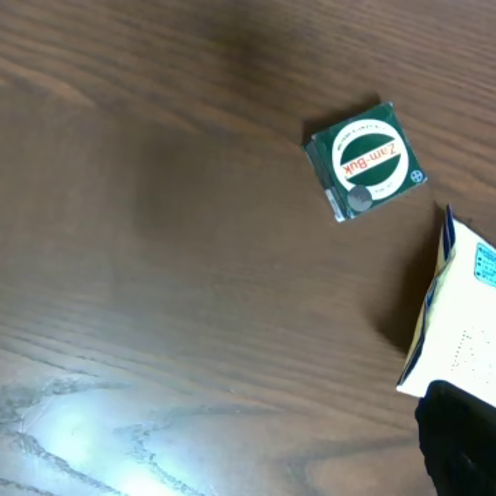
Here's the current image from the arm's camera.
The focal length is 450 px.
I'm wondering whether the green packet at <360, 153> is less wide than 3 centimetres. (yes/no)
No.
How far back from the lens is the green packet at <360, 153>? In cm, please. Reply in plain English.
The green packet at <360, 153> lies at roughly 30.6 centimetres from the camera.
